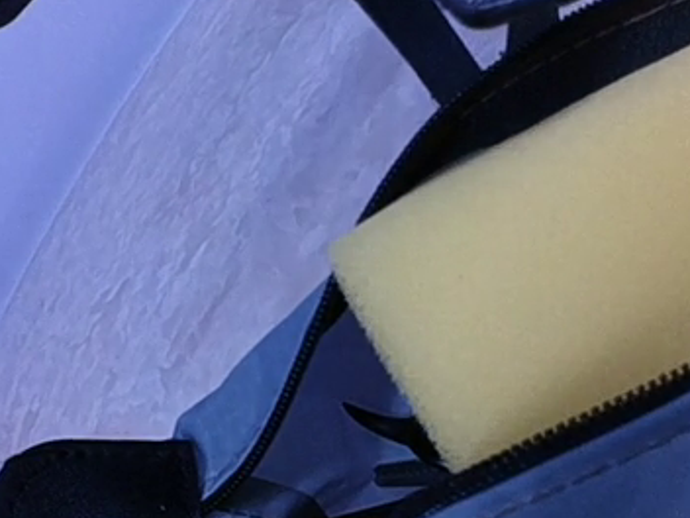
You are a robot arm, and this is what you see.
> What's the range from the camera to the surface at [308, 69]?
0.372 m.
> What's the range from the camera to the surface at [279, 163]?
0.349 m.
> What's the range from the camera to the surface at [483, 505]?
0.060 m.
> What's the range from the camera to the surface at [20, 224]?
0.618 m.
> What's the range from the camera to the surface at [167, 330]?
0.357 m.
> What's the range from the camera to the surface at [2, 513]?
0.098 m.
